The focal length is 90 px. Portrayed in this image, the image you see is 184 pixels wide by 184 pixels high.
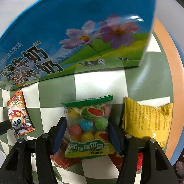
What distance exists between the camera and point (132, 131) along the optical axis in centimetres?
9.0

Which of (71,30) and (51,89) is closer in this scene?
(71,30)

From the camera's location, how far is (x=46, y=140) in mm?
61

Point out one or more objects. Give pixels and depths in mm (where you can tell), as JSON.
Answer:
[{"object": "yellow snack bag", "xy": [146, 124]}, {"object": "big blue milk carton box", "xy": [59, 49], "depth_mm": 80}]

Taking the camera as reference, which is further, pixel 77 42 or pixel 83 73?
pixel 83 73

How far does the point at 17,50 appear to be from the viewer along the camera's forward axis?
61 mm

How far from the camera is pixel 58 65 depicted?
110mm

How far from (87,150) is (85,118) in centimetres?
3.9

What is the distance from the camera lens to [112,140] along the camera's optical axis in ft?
0.273

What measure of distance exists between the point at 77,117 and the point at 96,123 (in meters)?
0.022

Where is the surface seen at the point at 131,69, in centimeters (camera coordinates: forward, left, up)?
(12.1, -6.0, 3.5)

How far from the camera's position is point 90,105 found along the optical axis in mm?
98

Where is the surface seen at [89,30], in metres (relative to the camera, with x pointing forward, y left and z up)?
(0.060, 0.002, 0.051)

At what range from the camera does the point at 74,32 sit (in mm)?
61

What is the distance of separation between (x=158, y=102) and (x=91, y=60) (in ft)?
0.384

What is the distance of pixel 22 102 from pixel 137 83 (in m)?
0.229

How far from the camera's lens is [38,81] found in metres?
0.155

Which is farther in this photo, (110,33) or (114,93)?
(114,93)
